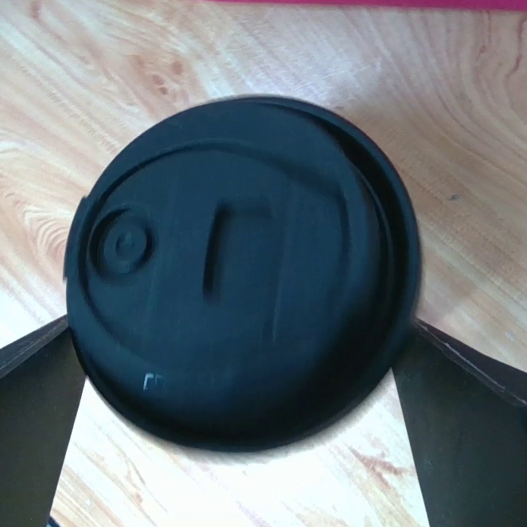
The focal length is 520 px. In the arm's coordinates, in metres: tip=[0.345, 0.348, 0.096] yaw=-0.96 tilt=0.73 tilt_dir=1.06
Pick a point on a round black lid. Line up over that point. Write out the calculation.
Round black lid: at (240, 271)
Where the gripper would land: (236, 326)
Offset right in the image: about 0.014 m
Offset up in the image: about 0.025 m
Image right, in the arm's axes = (cos(yaw), sin(yaw)) = (cos(-0.96), sin(-0.96)) = (0.574, -0.819)
Image up, in the arm's axes = (-sin(yaw), cos(yaw)) = (0.819, 0.574)
Move = offset right * image right + offset up * image up = 0.014 * (0.574, -0.819) + 0.025 * (0.819, 0.574) = (0.029, 0.003) m
New position = tip + move = (0.345, 0.348) + (0.029, 0.003) = (0.374, 0.351) m
Distance to move = sqrt(0.029^2 + 0.003^2) = 0.029 m
Already lined up (within 0.02 m)? 0.029 >= 0.02, so no
